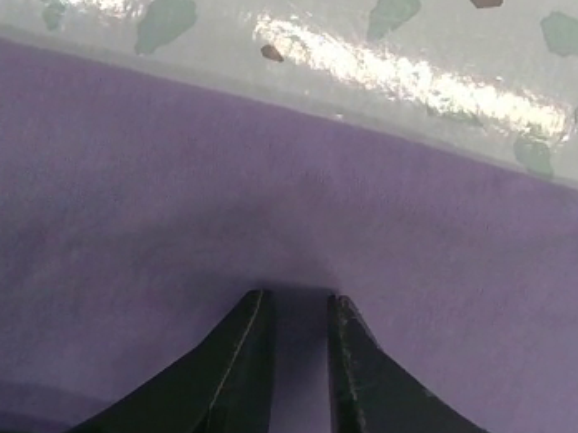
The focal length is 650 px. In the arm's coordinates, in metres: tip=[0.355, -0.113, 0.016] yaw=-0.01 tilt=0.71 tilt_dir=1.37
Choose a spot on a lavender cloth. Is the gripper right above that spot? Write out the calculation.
Lavender cloth: pixel (27, 224)
Where the gripper would land: (294, 297)
Gap right in the picture: about -0.058 m
Gap up in the picture: about 0.020 m
Picture right, in the arm's axes = (cos(yaw), sin(yaw)) = (cos(-0.01), sin(-0.01)) = (1.000, -0.010)
Picture up, in the arm's axes = (-sin(yaw), cos(yaw)) = (0.010, 1.000)
Move = gap right * picture right + gap up * picture up = -0.058 * (1.000, -0.010) + 0.020 * (0.010, 1.000) = (-0.058, 0.021) m
Target = tip + move = (0.355, -0.113) + (-0.058, 0.021) = (0.297, -0.092) m
Length of the move = sqrt((-0.058)^2 + 0.021^2) = 0.062 m
Lined up (within 0.02 m)? 0.062 >= 0.02, so no
